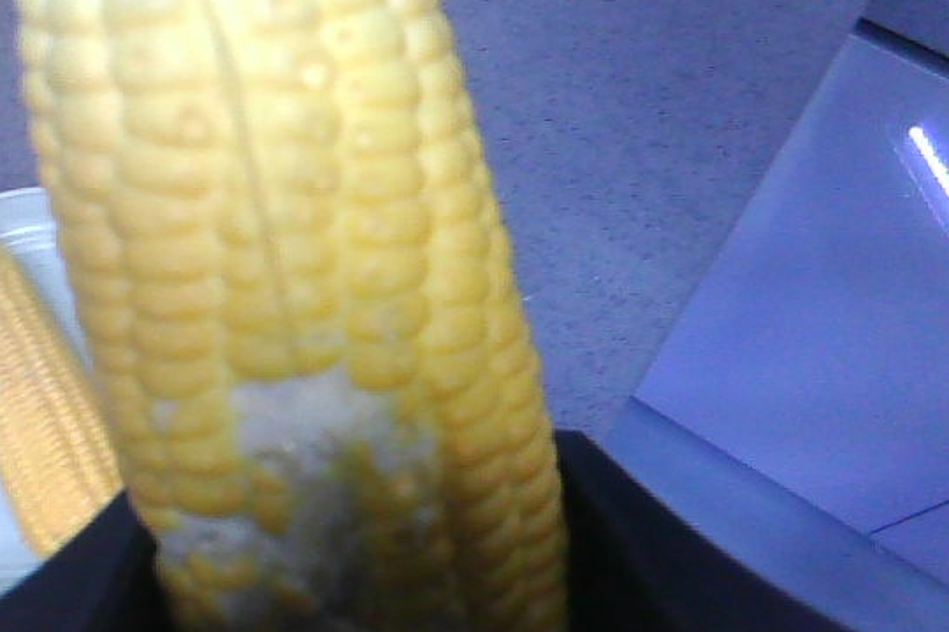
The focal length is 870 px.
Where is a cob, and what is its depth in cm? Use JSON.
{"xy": [262, 169], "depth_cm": 7.6}
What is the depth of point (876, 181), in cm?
70.6
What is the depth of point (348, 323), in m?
0.080
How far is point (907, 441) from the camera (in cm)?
93.0
